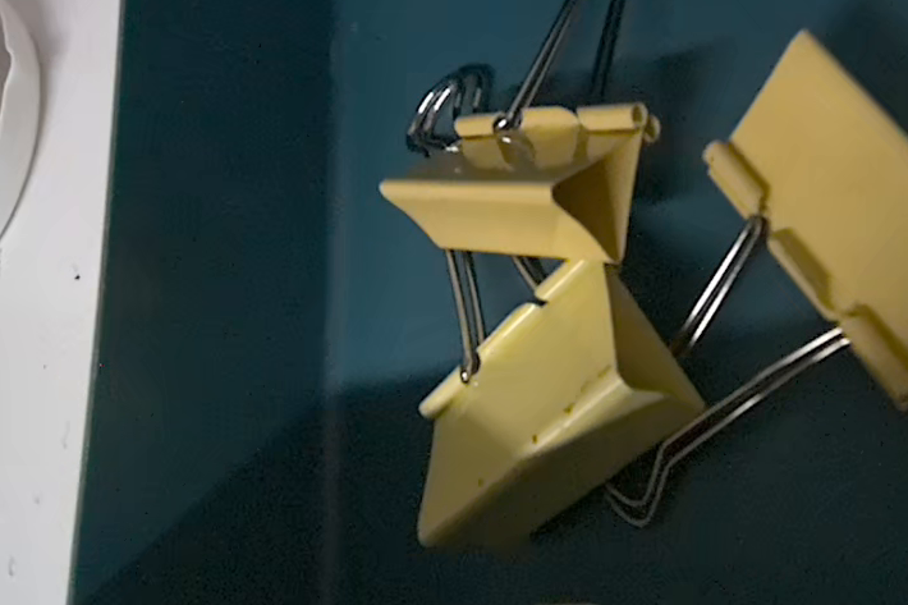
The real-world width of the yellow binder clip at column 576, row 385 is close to 3.1 cm.
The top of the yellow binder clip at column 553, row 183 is 3.8 cm above the tabletop.
